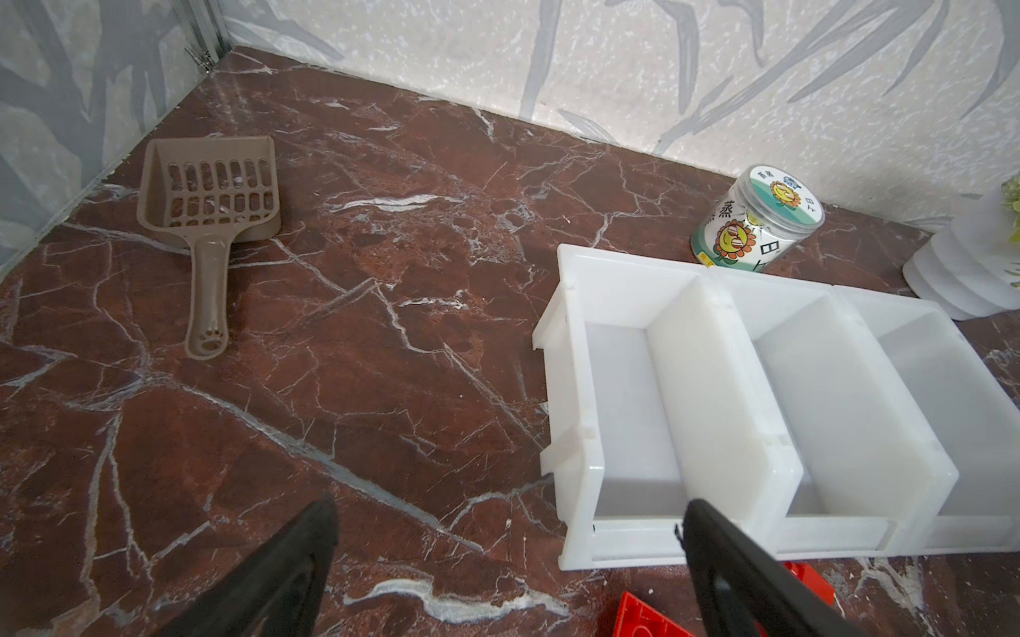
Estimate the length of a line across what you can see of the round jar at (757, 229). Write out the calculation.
Real span ≈ 7.7 cm
Edges: (724, 196), (782, 254)
Span in the image = √((782 - 724)² + (254 - 196)²) = 82 px
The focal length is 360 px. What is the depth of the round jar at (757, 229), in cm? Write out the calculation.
Depth = focal length × real span / span in the image = 360 × 7.7 / 82 = 33.8 cm
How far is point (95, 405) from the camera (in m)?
0.211
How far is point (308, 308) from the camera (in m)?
0.271
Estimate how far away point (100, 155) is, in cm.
34.6
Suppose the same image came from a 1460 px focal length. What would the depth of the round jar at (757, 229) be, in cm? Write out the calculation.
Depth = focal length × real span / span in the image = 1460 × 7.7 / 82 = 137.1 cm
